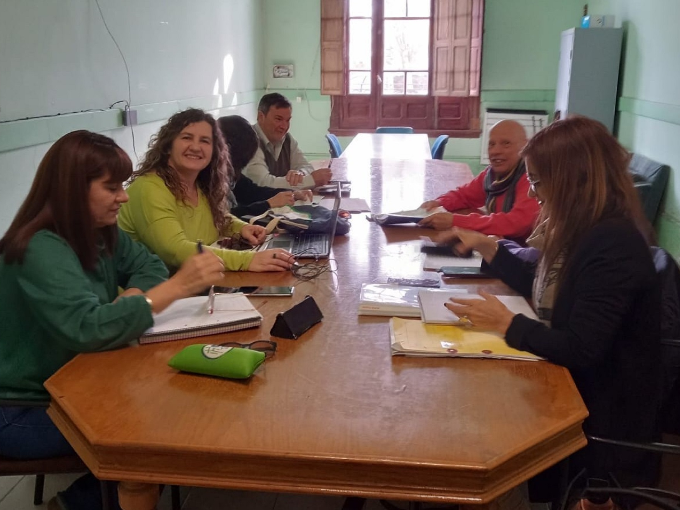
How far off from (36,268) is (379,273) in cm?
102

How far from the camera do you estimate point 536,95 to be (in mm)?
7520

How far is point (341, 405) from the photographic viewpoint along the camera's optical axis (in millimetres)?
1222

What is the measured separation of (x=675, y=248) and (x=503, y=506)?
13.8ft

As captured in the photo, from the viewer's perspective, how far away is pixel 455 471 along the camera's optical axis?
3.40 feet

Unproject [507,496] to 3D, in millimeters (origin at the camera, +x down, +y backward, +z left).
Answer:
(438, -1179, -305)

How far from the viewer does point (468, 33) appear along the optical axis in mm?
7291

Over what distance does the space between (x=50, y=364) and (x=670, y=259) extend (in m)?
1.58

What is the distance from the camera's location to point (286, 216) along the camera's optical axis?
8.39 feet

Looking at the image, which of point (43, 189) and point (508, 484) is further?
point (43, 189)

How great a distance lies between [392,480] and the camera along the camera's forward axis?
1.06 meters

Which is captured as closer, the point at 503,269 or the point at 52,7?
the point at 503,269

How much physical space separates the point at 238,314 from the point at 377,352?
1.23ft

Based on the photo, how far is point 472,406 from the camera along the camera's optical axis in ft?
4.00

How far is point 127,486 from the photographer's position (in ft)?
3.80

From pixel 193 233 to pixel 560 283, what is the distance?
138 cm

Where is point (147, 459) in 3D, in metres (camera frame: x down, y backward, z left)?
(0.35, -1.11, 0.33)

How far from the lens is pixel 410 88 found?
25.5 feet

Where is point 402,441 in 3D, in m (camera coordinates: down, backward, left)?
(0.32, -1.10, -0.11)

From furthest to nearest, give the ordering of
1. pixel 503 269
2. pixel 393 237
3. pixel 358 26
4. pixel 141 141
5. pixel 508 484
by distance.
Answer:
1. pixel 358 26
2. pixel 141 141
3. pixel 393 237
4. pixel 503 269
5. pixel 508 484

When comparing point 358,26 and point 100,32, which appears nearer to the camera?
point 100,32

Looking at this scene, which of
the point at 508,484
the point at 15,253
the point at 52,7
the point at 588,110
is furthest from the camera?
the point at 588,110

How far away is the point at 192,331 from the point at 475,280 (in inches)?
35.6
